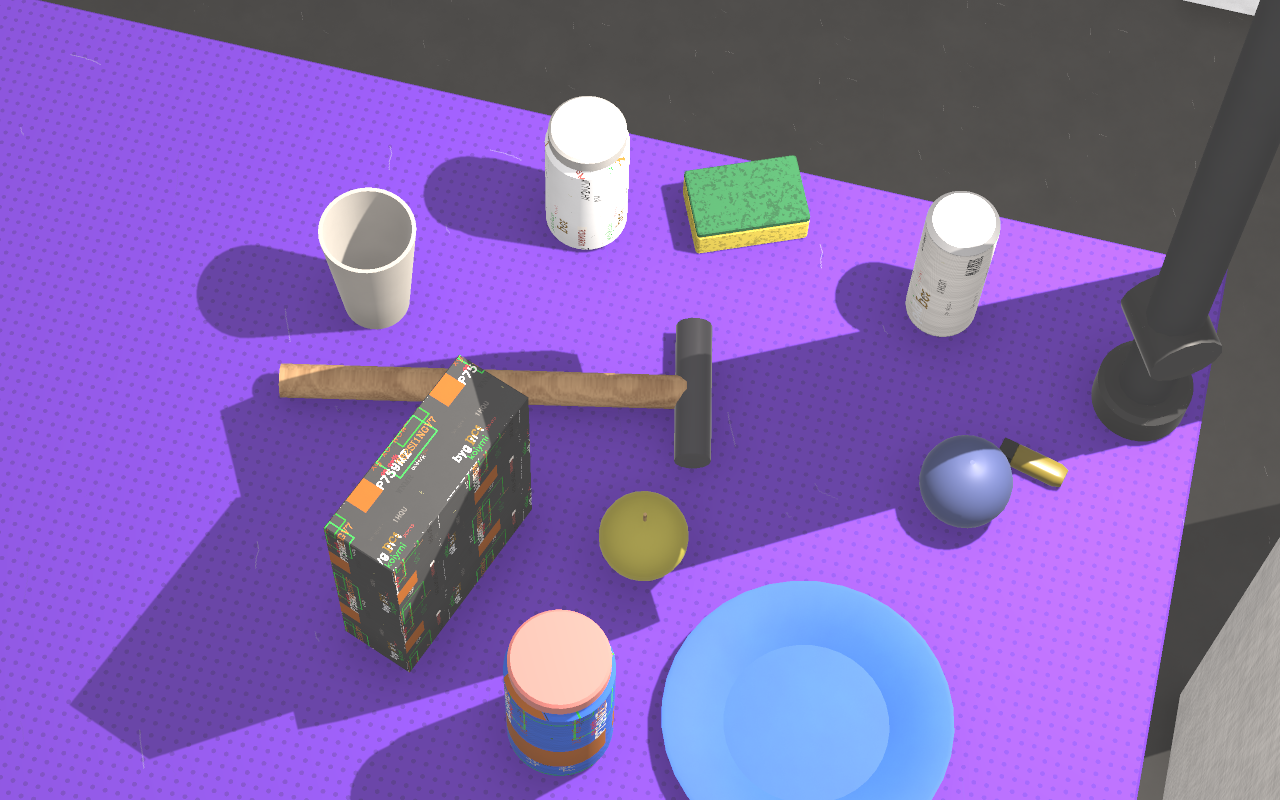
Tell me the distance from the viewpoint to the cup at (370, 243).
A. 11.8 ft B. 6.4 ft C. 3.5 ft D. 21.8 ft
B
Is point (590, 629) less than 9 ft away from where the picture was taken?
A. Yes B. No
A
If I'm looking through this camera, how far away is the plug at (1033, 463)?
A. 6.3 ft B. 3.8 ft
A
Please tell me the depth of the ball at (966, 481) as seen from the camera.
A. 6.1 ft B. 13.2 ft C. 61.7 ft D. 28.5 ft
A
